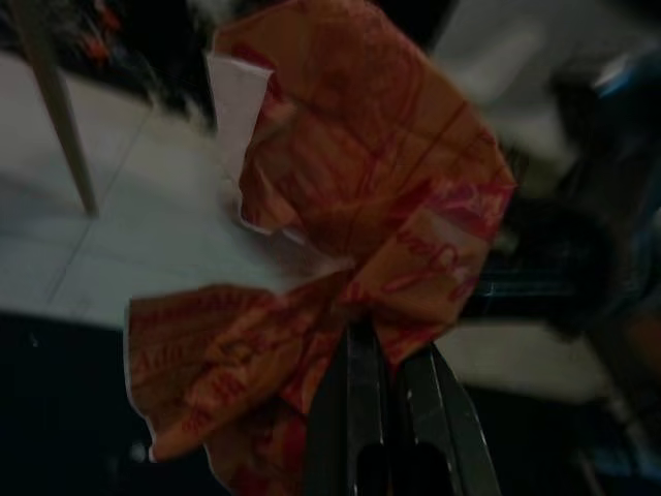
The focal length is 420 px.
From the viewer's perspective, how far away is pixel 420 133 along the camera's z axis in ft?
0.316

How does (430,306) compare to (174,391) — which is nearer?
(430,306)

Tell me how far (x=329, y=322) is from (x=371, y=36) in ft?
0.228

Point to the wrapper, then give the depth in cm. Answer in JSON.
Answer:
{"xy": [352, 226], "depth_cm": 10.6}

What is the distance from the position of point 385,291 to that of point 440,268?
12 millimetres

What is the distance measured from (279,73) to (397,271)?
0.062 meters

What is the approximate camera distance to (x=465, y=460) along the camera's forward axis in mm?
66

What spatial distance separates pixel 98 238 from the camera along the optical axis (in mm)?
949

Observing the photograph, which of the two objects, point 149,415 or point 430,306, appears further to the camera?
point 149,415

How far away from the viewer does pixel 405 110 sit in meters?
0.098

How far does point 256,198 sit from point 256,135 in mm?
18

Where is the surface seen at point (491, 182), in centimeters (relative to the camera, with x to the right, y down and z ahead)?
(3.2, -1.4, 8.7)

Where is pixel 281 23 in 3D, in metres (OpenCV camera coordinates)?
(-0.014, -0.058, 0.106)

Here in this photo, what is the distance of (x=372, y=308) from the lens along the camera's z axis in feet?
0.292

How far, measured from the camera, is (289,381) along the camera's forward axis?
4.28 inches

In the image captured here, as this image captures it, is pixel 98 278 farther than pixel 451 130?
Yes

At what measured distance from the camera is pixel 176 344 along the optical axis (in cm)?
12.1

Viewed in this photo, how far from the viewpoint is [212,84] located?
0.122m
